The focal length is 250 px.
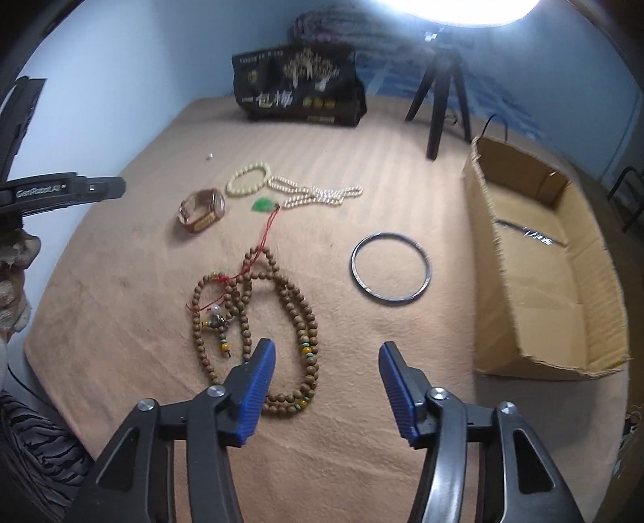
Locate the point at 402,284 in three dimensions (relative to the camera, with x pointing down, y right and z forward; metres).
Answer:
(0.004, 0.065, 0.199)

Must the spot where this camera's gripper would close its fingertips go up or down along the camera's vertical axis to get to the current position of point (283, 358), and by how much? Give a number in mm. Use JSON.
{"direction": "down", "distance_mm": 22}

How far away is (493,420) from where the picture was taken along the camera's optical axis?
0.061 m

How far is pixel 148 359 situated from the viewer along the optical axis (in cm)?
18.2

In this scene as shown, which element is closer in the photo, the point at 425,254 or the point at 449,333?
the point at 449,333

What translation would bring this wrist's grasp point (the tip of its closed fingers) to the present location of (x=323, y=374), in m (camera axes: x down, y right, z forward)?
(0.032, -0.002, 0.041)

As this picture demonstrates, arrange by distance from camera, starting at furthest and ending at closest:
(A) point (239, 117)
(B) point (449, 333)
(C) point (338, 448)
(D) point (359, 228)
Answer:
1. (A) point (239, 117)
2. (D) point (359, 228)
3. (B) point (449, 333)
4. (C) point (338, 448)

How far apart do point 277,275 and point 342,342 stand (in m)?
0.077

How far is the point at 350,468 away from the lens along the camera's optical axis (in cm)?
13.4

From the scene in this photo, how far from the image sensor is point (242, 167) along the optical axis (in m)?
0.302

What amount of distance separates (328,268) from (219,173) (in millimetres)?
225

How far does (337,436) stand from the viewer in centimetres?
14.7

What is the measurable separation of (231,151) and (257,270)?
0.243 metres

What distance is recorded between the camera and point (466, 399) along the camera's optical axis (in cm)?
14.8

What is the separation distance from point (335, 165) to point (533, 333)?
0.287m

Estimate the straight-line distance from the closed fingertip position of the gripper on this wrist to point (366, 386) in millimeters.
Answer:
59

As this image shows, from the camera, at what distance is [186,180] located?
30.7cm

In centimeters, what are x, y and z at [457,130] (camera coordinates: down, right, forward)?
(-27.2, 24.2, 34.3)

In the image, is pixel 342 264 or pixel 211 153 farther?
pixel 211 153

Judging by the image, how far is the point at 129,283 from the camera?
225 millimetres

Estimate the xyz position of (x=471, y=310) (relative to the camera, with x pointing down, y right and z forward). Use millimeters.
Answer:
(26, 125, 182)

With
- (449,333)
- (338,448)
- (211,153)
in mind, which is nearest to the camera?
(338,448)

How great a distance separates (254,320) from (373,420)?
4.72 inches

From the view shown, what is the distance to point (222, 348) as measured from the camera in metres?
0.179

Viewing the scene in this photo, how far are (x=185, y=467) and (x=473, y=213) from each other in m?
0.350

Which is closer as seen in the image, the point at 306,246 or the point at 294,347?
the point at 294,347

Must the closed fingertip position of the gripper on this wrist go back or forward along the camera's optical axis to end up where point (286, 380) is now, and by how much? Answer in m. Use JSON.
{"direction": "forward", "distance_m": 0.040}
